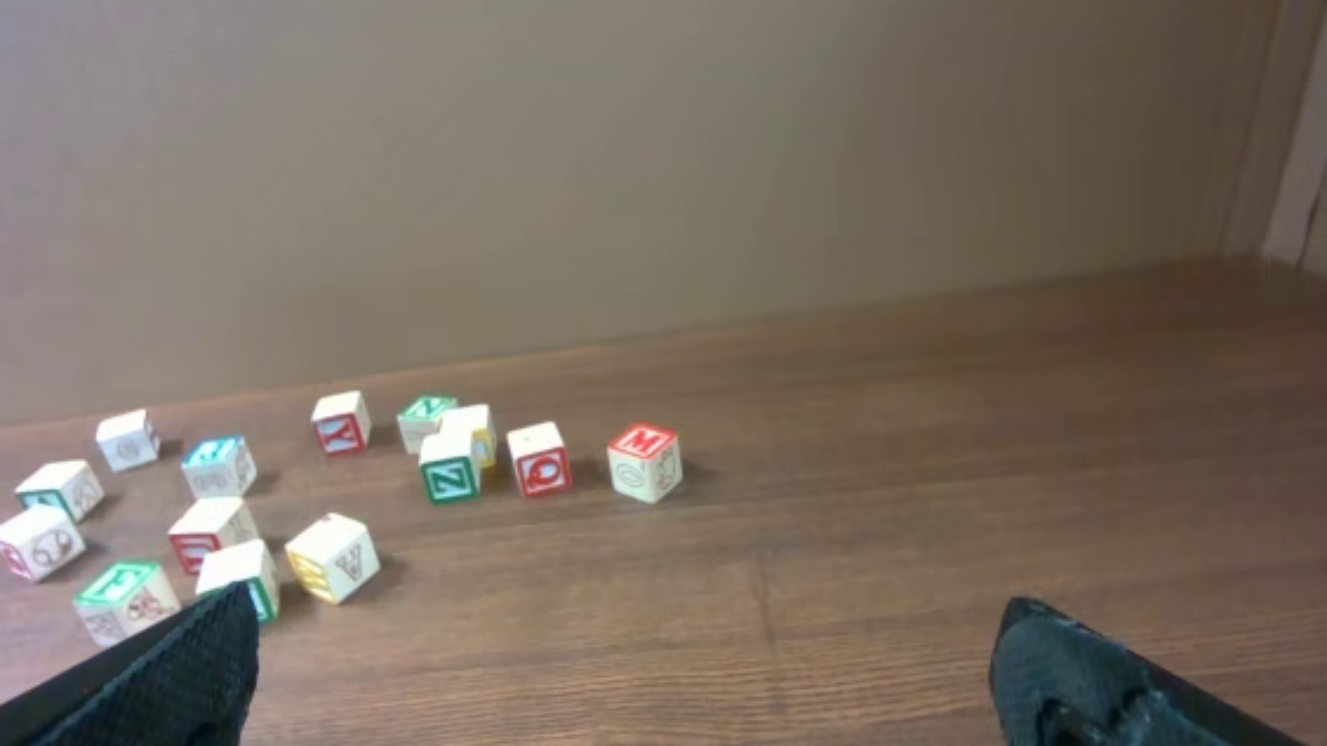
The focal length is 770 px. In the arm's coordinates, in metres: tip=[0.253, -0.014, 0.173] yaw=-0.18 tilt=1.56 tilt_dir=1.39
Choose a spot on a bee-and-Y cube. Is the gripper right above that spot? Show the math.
Bee-and-Y cube: at (217, 523)
Where the gripper would land: below the image
Gap right in the image ~ -0.246 m
Gap up in the image ~ 0.264 m
Image right, in the arm's axes = (cos(yaw), sin(yaw)) = (cos(-0.18), sin(-0.18)) = (0.984, -0.179)
Image up, in the arm's axes = (-sin(yaw), cos(yaw)) = (0.179, 0.984)
Move = gap right * image right + gap up * image up = -0.246 * (0.984, -0.179) + 0.264 * (0.179, 0.984) = (-0.195, 0.304) m
New position = tip + move = (0.253, -0.014) + (-0.195, 0.304) = (0.058, 0.290) m
Length of the move = sqrt((-0.195)**2 + 0.304**2) = 0.361 m
Lined up (within 0.02 m)? 0.361 >= 0.02, so no
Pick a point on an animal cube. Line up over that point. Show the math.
Animal cube: at (332, 554)
Where the gripper would land: below the image
Gap right in the image ~ -0.168 m
Gap up in the image ~ 0.230 m
Image right, in the arm's axes = (cos(yaw), sin(yaw)) = (cos(-0.18), sin(-0.18)) = (0.984, -0.179)
Image up, in the arm's axes = (-sin(yaw), cos(yaw)) = (0.179, 0.984)
Move = gap right * image right + gap up * image up = -0.168 * (0.984, -0.179) + 0.230 * (0.179, 0.984) = (-0.124, 0.256) m
New position = tip + move = (0.253, -0.014) + (-0.124, 0.256) = (0.129, 0.242) m
Length of the move = sqrt((-0.124)**2 + 0.256**2) = 0.284 m
Lined up before moving (within 0.02 m)? 0.284 >= 0.02, so no
